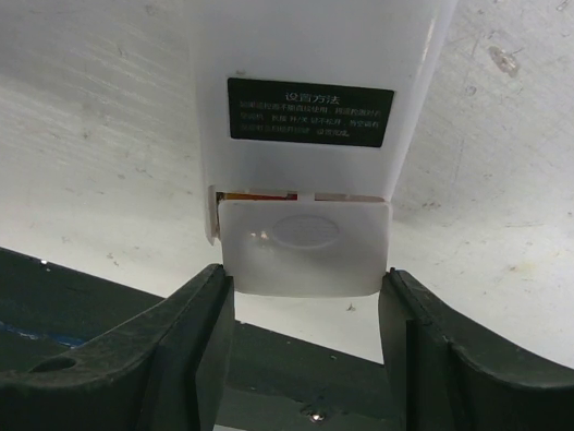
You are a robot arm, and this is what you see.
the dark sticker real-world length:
36 mm
